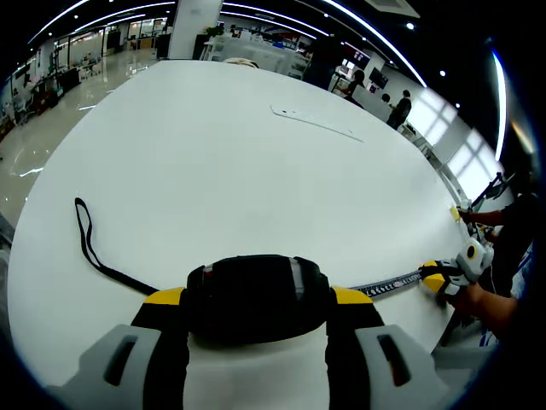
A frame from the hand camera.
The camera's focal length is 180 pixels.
Q: Distance between the surface at (263, 92) and the surface at (131, 194) please
Use centimetres.
A: The segment joining the surface at (263, 92) and the surface at (131, 194) has a length of 46.5 centimeters.
Q: Distance between the surface at (403, 145) and the surface at (150, 253) please
Use centimetres.
A: The segment joining the surface at (403, 145) and the surface at (150, 253) has a length of 129.2 centimeters.
Q: Distance between the surface at (246, 72) and the surface at (377, 99) please
Use centimetres.
A: The segment joining the surface at (246, 72) and the surface at (377, 99) has a length of 157.7 centimeters.
Q: Let me know the depth of the surface at (131, 194). Use centimetres.
A: The distance between the camera and the surface at (131, 194) comes out to 15.7 centimeters.
Q: Give the depth of the surface at (403, 145) relative to the camera. Use centimetres.
A: Along the camera's viewing axis, the surface at (403, 145) is 83.6 centimeters out.
Q: Need depth of the surface at (150, 253) from the camera. Use centimetres.
A: The distance between the camera and the surface at (150, 253) comes out to 13.3 centimeters.
Q: what is distance of the surface at (377, 99) to the camera
Use centimetres.
A: In camera coordinates, the surface at (377, 99) has a depth of 135.3 centimeters.
